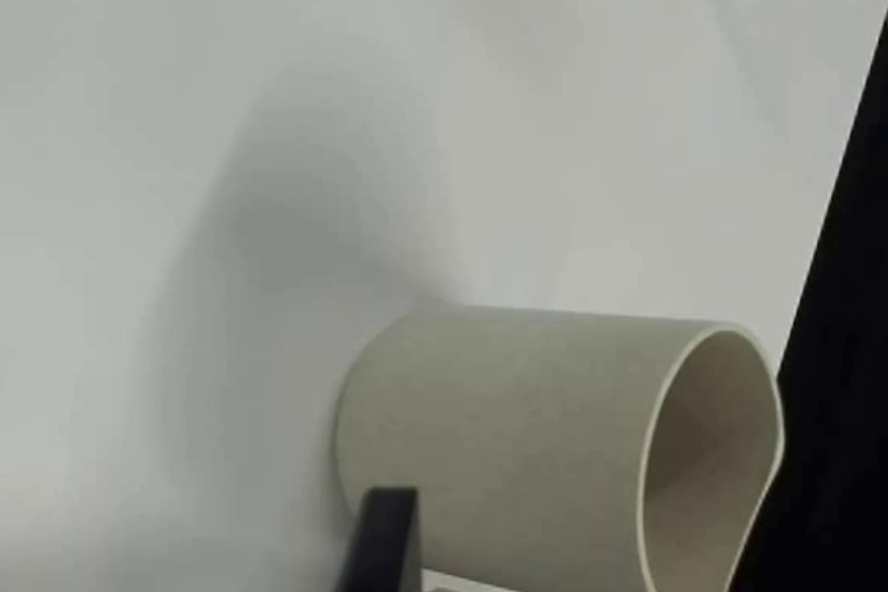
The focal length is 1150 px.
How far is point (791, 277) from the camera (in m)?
0.567
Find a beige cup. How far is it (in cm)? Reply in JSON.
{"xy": [578, 429], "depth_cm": 27.1}
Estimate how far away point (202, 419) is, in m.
0.287
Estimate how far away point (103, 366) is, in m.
0.263
